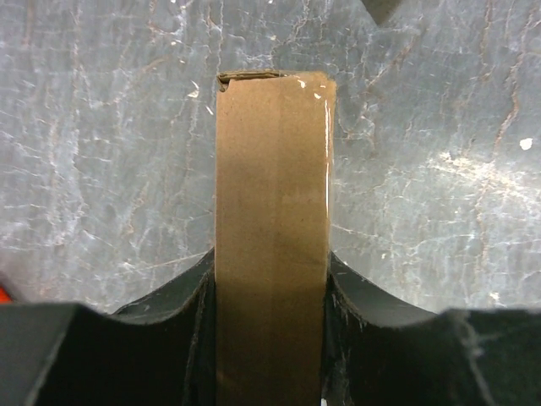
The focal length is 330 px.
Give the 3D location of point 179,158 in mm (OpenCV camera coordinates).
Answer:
(-73, -34, 250)

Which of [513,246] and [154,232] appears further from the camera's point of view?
[154,232]

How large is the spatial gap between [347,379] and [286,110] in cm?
6.7

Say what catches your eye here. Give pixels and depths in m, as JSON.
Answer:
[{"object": "box", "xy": [270, 152], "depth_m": 0.090}]

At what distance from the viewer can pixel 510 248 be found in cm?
20.9

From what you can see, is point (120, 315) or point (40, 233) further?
point (40, 233)

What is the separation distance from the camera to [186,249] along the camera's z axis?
0.826 ft

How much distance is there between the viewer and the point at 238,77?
0.295ft

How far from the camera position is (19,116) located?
27.6cm

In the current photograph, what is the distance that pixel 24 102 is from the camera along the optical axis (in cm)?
27.5

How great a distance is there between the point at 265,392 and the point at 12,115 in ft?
1.02

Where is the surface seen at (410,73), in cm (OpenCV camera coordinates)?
(8.8, -8.6, 21.6)

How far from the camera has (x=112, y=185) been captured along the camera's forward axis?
262 mm

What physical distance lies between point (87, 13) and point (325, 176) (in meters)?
0.28

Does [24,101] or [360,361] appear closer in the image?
[360,361]

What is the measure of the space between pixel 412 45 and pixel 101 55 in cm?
23.2

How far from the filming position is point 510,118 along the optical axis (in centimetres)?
20.6

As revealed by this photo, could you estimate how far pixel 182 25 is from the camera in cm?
24.5
